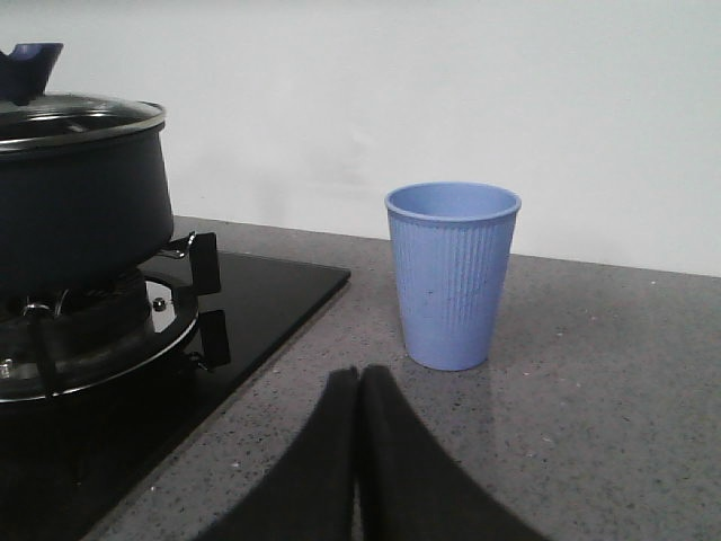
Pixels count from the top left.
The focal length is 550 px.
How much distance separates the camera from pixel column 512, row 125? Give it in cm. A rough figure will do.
approx. 50 centimeters

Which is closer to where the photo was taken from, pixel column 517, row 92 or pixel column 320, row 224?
pixel column 517, row 92

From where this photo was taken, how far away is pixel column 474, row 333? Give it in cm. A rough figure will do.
approx. 34 centimeters

